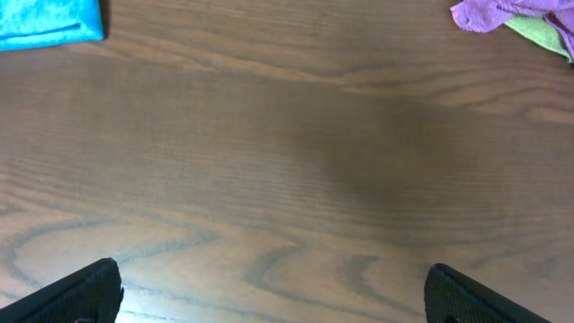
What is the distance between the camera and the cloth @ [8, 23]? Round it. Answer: About 33 centimetres
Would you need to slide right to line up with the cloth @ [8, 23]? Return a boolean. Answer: False
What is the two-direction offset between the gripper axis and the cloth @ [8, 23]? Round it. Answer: Left by 28 centimetres; up by 8 centimetres
